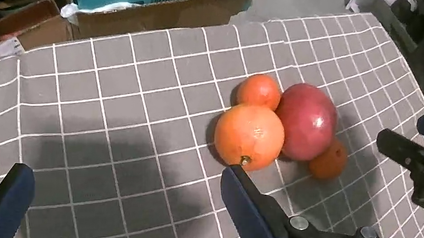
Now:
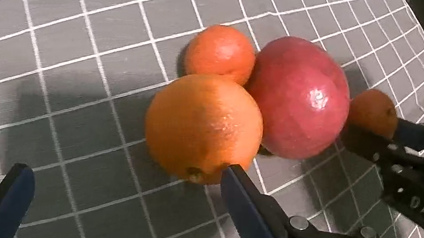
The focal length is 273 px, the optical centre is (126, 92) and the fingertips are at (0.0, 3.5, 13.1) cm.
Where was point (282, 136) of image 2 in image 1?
[295, 145]
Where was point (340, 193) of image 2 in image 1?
[334, 193]
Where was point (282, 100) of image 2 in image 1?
[296, 122]
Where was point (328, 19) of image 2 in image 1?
[333, 70]
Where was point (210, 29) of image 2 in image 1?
[252, 76]
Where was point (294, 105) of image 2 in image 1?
[303, 126]
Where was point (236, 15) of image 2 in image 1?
[269, 66]
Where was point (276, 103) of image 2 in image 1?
[292, 124]
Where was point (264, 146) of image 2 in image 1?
[283, 151]
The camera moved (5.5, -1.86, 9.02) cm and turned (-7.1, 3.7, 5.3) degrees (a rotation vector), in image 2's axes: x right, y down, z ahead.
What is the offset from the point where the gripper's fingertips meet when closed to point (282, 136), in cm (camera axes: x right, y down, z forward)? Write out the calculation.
Same point in image 1: (295, 145)
Lens distortion: noticeable, but triangulation still works here
With the camera's turn undone = (295, 145) rotated by (7.1, -3.7, -5.3) degrees = (272, 95)
Disparity in y = 95 - 136 = -41 px
Pixels from centre = 95 - 92 = 3 px
Depth = (focal length * move down - pixels from centre * move ahead) / disparity = (273 * (-1.86) - 3 * 9.02) / (-41) = (-507.78 - 27.06) / (-41) = -534.84 / (-41) = 13.0 cm
Right of the camera: about 8.5 cm
Down from the camera: about 2.4 cm
From the fingertips = (right, down, depth) - fingertips = (8.5, 2.4, 13.0) - (0.0, 3.5, 13.1) = (8.5, -1.1, -0.1) cm
Between the fingers? no
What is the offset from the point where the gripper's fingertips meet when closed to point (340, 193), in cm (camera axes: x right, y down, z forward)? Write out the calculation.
Same point in image 1: (334, 193)
Lens distortion: noticeable, but triangulation still works here
With the camera's turn undone = (334, 193) rotated by (7.1, -3.7, -5.3) degrees = (308, 135)
Disparity in y = 135 - 193 = -58 px
Pixels from centre = 135 - 92 = 43 px
Depth = (focal length * move down - pixels from centre * move ahead) / disparity = (273 * (-1.86) - 43 * 9.02) / (-58) = (-507.78 - 387.86) / (-58) = -895.64 / (-58) = 15.4 cm
Right of the camera: about 16.8 cm
Down from the camera: about 7.9 cm
From the fingertips = (right, down, depth) - fingertips = (16.8, 7.9, 15.4) - (0.0, 3.5, 13.1) = (16.8, 4.4, 2.3) cm
Between the fingers? no
